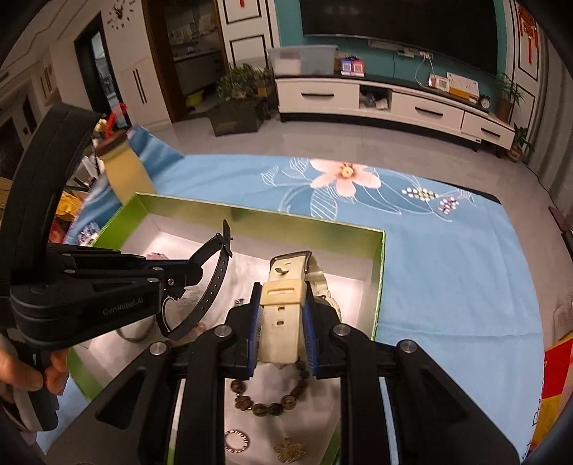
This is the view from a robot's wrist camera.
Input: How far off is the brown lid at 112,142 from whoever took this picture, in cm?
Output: 23.5 centimeters.
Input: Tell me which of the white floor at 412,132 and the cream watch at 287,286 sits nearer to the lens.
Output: The cream watch.
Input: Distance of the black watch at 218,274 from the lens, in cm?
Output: 16.8 centimeters.
